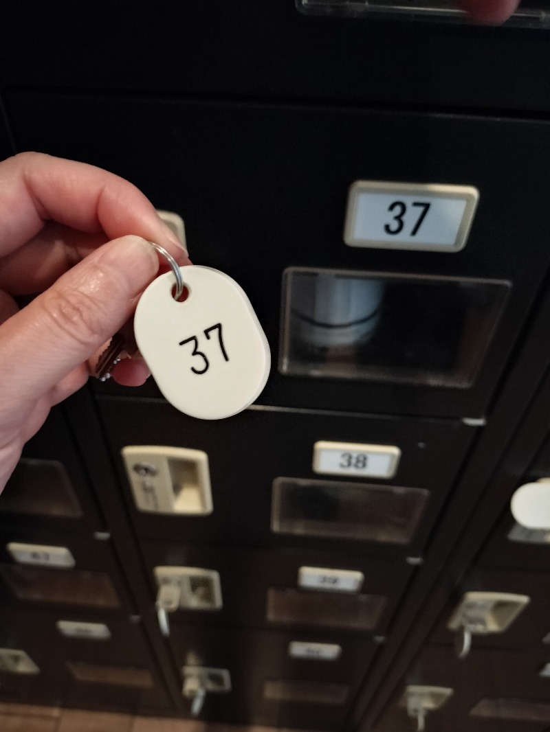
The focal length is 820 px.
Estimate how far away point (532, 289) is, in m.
0.276
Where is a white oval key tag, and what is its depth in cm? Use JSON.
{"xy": [202, 343], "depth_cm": 24.9}
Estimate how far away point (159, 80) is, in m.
0.240
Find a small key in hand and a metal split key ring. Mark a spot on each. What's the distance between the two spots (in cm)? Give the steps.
Small key in hand: pixel (117, 351), depth ≈ 27.8 cm
Metal split key ring: pixel (173, 268), depth ≈ 24.1 cm
Difference in the image plane ≈ 3.3 cm
Depth difference = 27.8 − 24.1 = 3.7 cm
Straight-line distance = √(difference in the image plane² + depth difference²) = √(3.3² + 3.7²) = 5.0 cm
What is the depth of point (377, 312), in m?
0.295
